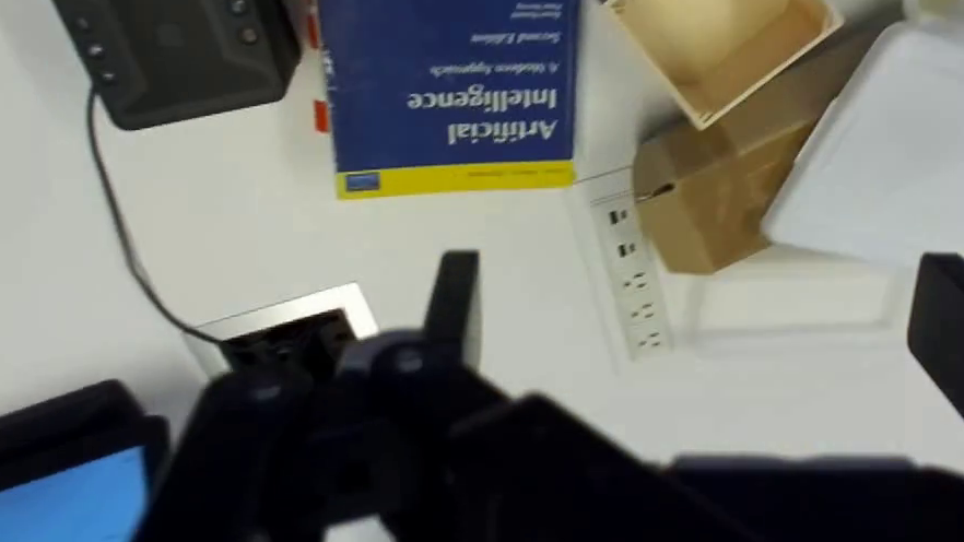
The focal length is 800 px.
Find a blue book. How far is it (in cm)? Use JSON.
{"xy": [450, 31], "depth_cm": 57.1}
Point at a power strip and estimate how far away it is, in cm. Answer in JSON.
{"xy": [635, 277], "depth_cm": 75.9}
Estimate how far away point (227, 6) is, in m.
0.511
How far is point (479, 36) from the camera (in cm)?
57.7
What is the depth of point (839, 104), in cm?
61.9
